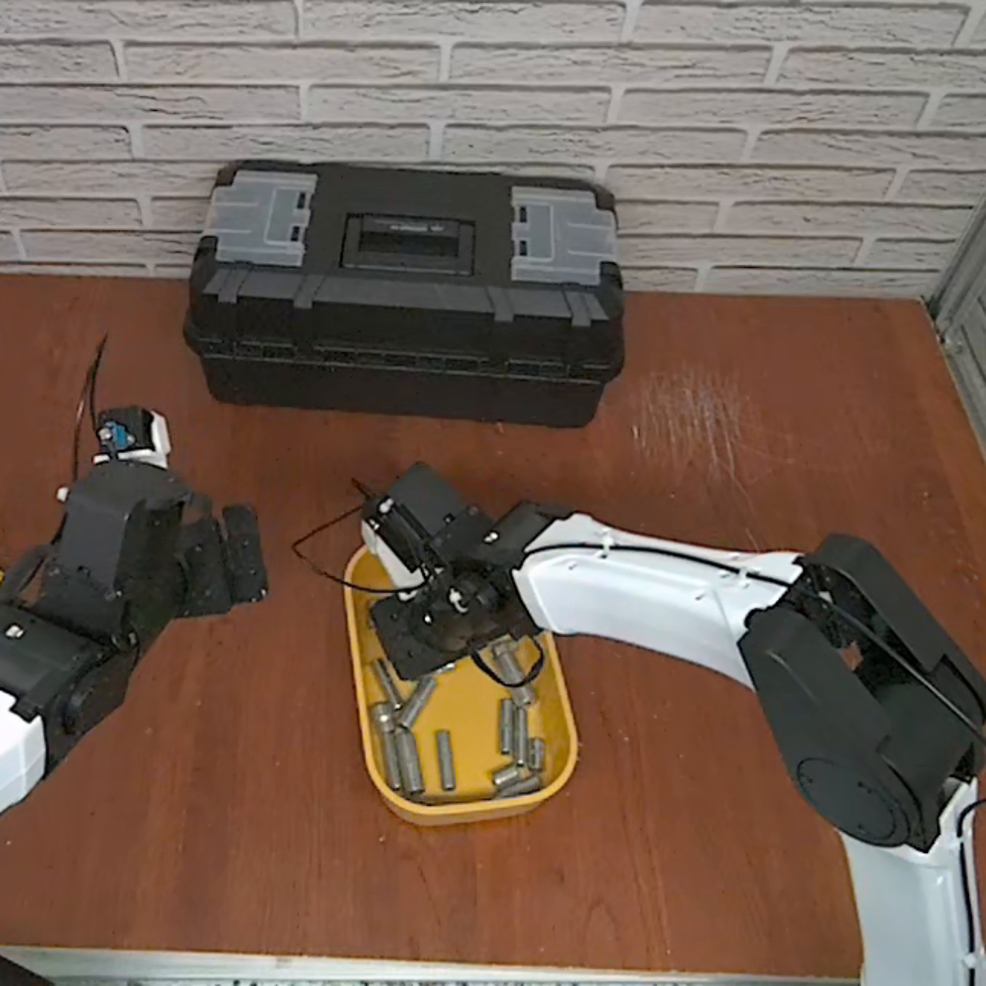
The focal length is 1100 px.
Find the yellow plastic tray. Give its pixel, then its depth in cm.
(447, 742), 90.5 cm
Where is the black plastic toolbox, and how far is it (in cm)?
(336, 290), 100.5 cm
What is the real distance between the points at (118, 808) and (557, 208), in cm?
66.5
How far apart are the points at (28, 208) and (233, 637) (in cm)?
52.8
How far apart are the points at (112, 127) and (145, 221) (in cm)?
12.1
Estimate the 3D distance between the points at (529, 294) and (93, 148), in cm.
47.5
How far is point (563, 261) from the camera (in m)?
1.020
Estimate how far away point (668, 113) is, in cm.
109.7
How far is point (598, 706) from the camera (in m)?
0.938
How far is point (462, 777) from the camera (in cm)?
88.7
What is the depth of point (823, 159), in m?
1.133
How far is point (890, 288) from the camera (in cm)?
127.2
